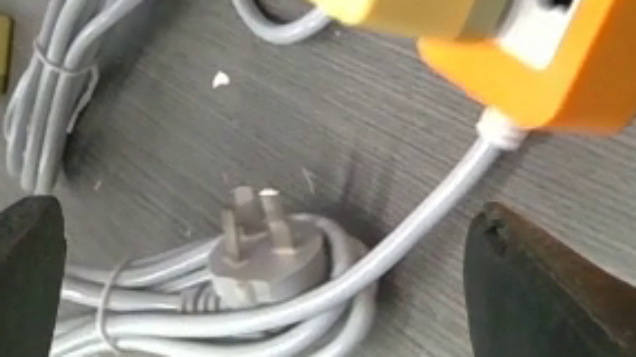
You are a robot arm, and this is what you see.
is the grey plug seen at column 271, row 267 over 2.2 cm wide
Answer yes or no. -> Yes.
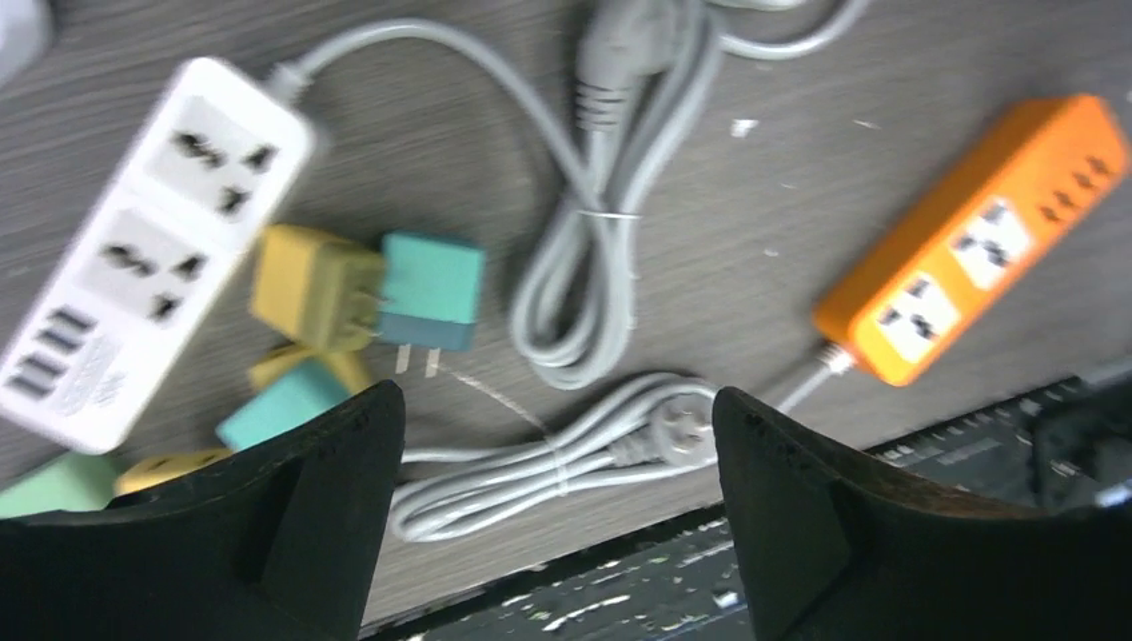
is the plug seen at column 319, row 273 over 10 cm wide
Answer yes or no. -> No.
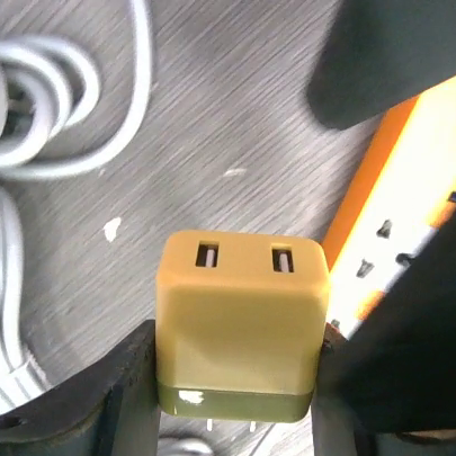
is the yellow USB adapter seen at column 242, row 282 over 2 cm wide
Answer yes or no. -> Yes.
